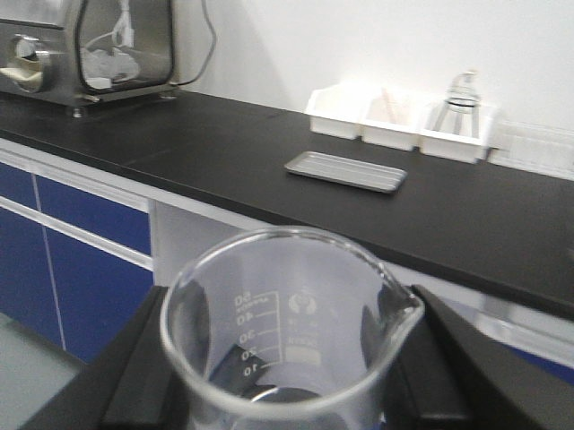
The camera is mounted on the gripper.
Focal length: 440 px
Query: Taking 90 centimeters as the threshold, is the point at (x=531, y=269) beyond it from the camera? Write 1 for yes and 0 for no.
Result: 0
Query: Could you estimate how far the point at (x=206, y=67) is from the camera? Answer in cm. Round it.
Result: 164
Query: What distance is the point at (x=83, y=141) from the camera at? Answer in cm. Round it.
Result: 107
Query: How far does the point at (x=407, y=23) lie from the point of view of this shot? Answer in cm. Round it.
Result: 126
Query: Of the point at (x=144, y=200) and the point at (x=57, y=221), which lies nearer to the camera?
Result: point at (x=144, y=200)
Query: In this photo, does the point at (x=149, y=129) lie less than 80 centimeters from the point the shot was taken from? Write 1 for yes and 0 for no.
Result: 0
